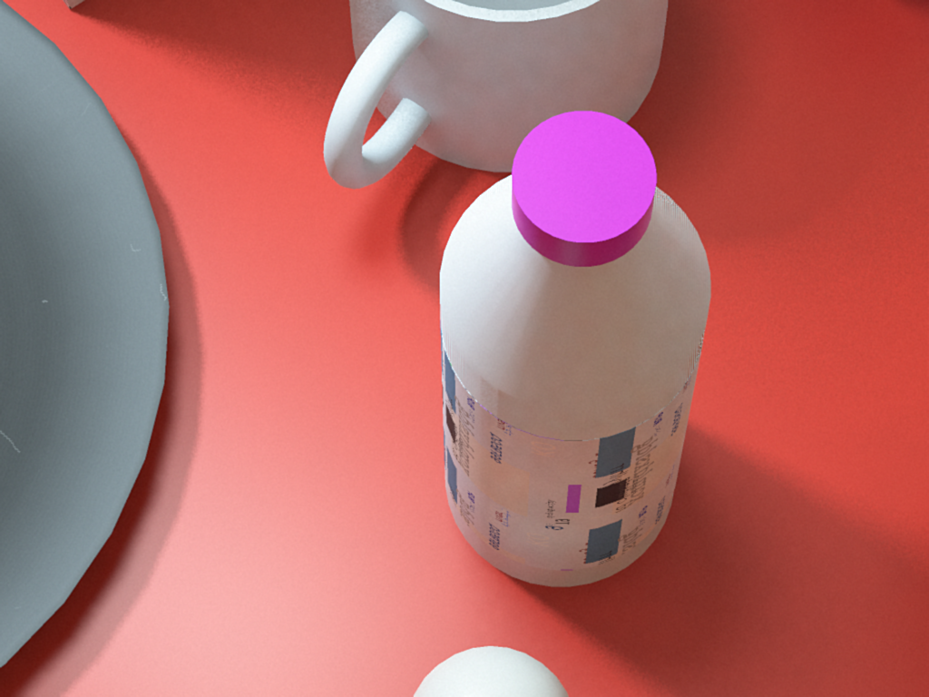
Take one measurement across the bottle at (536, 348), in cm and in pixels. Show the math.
True size ~ 6.0 cm
Endpoints: (441, 348), (701, 348)
Size in pixels = 701 - 441 = 260 px
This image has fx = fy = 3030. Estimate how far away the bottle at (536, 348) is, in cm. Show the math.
Distance from the camera = focal length * true size / size in pixels = 3030 * 6.0 / 260 = 69.9 cm
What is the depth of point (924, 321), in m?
0.824
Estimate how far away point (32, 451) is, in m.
0.800
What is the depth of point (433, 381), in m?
0.818
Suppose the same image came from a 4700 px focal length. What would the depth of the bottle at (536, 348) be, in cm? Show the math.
Distance from the camera = focal length * true size / size in pixels = 4700 * 6.0 / 260 = 108.5 cm
